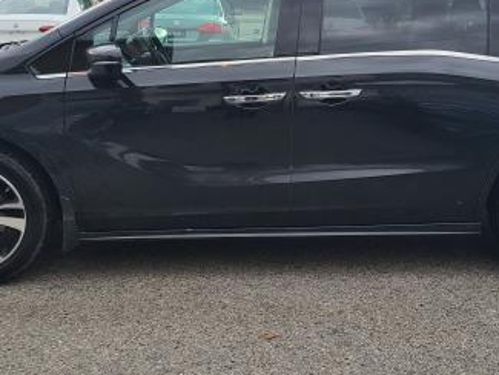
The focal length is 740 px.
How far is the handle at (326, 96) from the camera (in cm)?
360.6
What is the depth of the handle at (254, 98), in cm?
354.2
